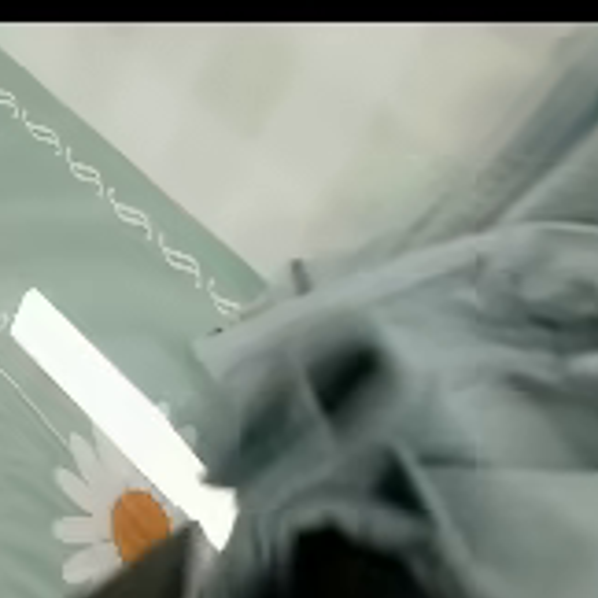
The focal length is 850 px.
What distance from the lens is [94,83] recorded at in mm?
420

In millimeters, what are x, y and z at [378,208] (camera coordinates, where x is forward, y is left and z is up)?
(335, -30, 35)

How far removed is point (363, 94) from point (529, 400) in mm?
133

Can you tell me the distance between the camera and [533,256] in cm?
31.8

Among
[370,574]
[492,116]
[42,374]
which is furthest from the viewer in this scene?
[42,374]

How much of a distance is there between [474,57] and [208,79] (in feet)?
0.40

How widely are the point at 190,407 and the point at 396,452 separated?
110 millimetres

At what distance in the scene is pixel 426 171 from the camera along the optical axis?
0.33 m

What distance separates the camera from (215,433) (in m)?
0.37

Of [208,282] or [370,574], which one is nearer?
[370,574]

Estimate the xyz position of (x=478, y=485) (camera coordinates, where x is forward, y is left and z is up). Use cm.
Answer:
(30.9, -6.5, -6.8)

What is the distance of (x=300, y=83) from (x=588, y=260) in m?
0.13

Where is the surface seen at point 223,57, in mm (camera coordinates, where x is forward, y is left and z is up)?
(376, 33, 104)

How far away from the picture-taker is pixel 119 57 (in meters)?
0.41

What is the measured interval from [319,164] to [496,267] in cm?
8.2

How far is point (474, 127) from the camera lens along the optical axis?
0.32m

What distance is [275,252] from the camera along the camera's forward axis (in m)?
0.36

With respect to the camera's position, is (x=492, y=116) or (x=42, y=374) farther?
(x=42, y=374)

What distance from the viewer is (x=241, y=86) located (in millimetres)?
370

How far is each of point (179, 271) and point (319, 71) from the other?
107 millimetres

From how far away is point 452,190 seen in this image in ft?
1.08

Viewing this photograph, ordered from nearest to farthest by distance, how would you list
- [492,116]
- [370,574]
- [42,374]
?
1. [370,574]
2. [492,116]
3. [42,374]
